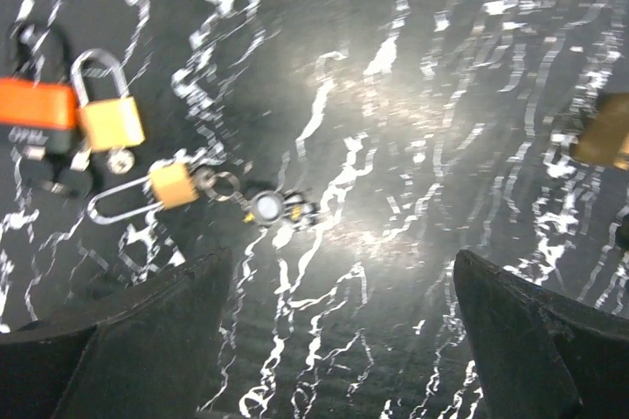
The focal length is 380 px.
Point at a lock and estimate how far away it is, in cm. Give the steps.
Pixel: (33, 104)
Edges: (36, 24), (36, 146)
Apparent size = 146 - 24 = 122 px
True size ~ 8.0 cm
Distance from the camera = focal length * true size / apparent size = 380 * 8.0 / 122 = 24.9 cm
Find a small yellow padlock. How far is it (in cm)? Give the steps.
Pixel: (107, 117)
Edges: (91, 50), (117, 149)
Apparent size = sqrt((117 - 91)**2 + (149 - 50)**2) = 102 px
True size ~ 6.7 cm
Distance from the camera = focal length * true size / apparent size = 380 * 6.7 / 102 = 25.0 cm
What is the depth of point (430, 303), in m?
0.359
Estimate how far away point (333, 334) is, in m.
0.349
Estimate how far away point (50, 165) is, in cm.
25.5
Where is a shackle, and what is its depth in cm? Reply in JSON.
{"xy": [95, 54], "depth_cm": 25.2}
